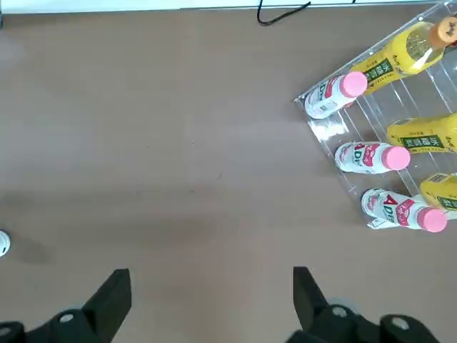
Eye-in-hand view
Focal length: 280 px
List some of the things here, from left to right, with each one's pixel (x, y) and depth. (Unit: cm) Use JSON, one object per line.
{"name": "white round cap", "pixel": [5, 241], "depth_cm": 63.9}
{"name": "white bottle pink cap", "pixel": [353, 84], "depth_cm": 43.8}
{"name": "white bottle pink cap", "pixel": [393, 158], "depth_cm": 44.4}
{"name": "yellow bottle", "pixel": [422, 44], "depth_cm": 35.9}
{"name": "yellow bottle", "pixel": [430, 134], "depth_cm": 42.1}
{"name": "white bottle pink cap", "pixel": [431, 219], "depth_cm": 44.9}
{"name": "clear plastic tray", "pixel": [432, 92], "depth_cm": 62.2}
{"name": "yellow bottle", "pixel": [440, 190], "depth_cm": 49.5}

